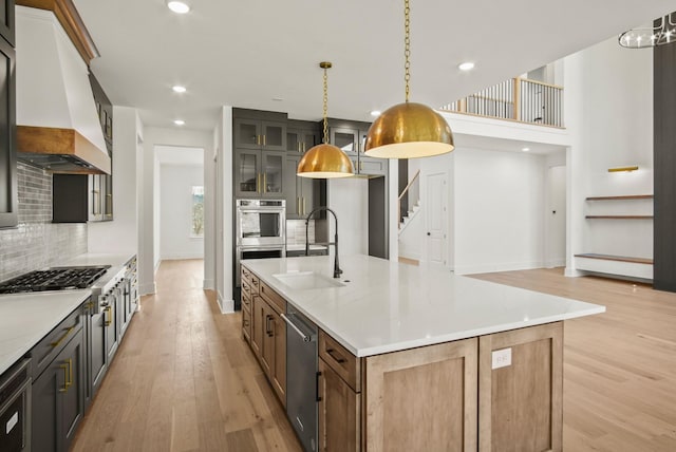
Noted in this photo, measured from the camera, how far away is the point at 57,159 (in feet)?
8.52

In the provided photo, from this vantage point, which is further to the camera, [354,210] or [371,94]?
[354,210]

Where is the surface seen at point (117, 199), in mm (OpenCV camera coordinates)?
(-3012, -368, 5082)

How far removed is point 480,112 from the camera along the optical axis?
7312 mm

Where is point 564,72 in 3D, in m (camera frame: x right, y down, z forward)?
(4.79, -3.25, 7.86)

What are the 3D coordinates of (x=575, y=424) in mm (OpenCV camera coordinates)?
(1468, 1226, 2301)

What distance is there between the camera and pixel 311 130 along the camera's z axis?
5758 millimetres

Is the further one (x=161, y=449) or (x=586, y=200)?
(x=586, y=200)

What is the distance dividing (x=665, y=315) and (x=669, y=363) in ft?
6.82

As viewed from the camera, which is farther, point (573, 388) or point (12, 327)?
point (573, 388)

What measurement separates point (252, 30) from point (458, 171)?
6039mm

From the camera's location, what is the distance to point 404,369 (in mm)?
1412

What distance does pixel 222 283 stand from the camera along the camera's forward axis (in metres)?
5.22

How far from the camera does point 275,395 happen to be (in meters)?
2.71

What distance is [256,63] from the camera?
3615 mm

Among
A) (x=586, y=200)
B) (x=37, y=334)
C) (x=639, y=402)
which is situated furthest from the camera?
(x=586, y=200)

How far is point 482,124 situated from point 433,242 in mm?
2989

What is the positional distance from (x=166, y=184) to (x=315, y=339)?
10692 mm

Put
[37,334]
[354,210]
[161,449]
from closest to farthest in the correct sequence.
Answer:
1. [37,334]
2. [161,449]
3. [354,210]

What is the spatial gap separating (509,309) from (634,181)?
770 cm

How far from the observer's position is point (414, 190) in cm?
1083

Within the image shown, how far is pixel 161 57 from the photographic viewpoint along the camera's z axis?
343 cm

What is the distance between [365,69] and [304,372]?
301 cm
